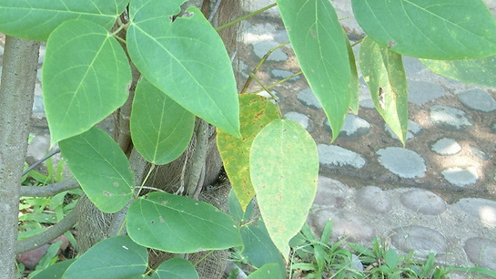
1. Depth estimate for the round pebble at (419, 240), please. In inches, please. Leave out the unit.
58.5
